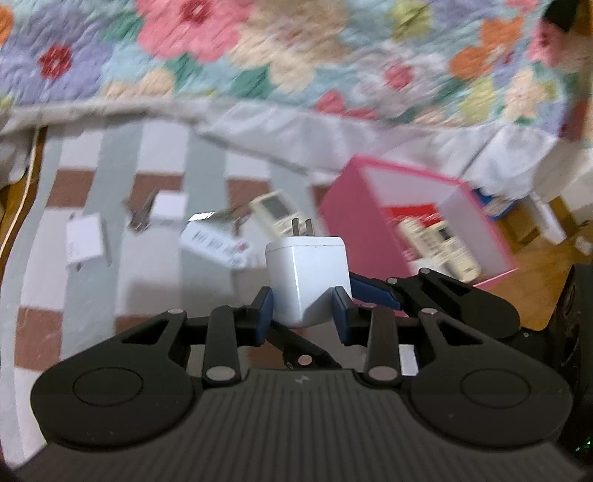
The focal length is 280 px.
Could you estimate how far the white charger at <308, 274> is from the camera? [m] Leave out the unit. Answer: 0.156
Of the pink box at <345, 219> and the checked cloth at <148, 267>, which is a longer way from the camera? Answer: pink box
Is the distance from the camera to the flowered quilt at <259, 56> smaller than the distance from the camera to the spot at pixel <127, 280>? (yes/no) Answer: no
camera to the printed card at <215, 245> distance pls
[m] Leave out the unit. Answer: 0.320
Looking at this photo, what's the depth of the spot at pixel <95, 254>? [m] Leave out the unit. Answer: 0.229
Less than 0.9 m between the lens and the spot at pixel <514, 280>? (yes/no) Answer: yes
